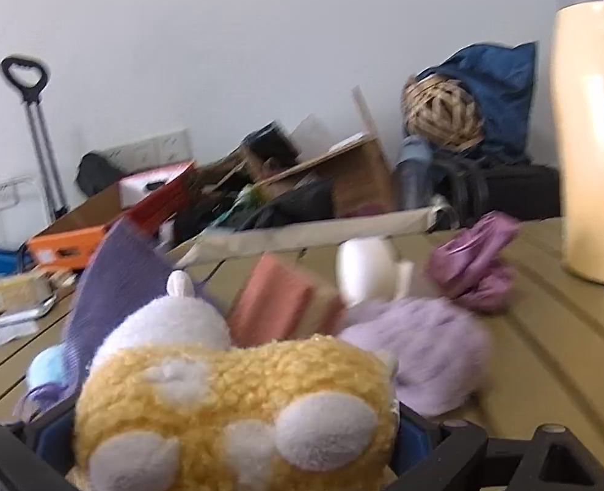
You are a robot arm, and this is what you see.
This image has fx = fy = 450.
Measured in 3D, the distance from the spot at x=222, y=132 to the spot at x=219, y=97 is 9.9 cm.
The spot at x=386, y=143 has a depth from the camera of 117.4 cm.
Along the camera's viewing axis, the spot at x=60, y=362 is 27.9 cm out.
